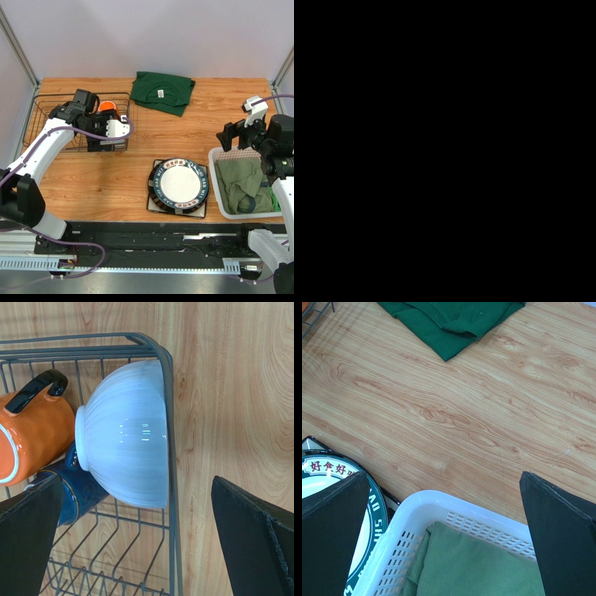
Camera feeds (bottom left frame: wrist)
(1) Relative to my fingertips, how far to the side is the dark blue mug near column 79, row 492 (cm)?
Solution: Left by 5.9 cm.
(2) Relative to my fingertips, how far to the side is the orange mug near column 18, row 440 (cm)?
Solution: Left by 10.6 cm.
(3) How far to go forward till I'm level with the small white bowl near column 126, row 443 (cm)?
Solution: 3.6 cm.
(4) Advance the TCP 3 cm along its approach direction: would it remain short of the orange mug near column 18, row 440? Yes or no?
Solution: Yes.
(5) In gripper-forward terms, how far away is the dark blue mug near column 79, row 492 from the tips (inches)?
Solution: 2.3 in.
